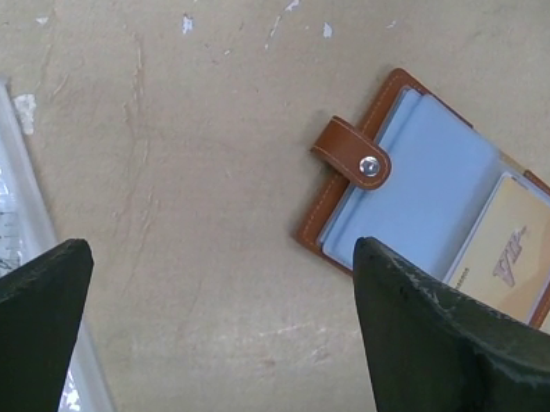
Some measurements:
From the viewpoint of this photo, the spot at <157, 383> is 25.6 centimetres away.
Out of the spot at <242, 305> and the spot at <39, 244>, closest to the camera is the spot at <39, 244>.
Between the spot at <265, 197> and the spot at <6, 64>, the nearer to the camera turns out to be the spot at <6, 64>.
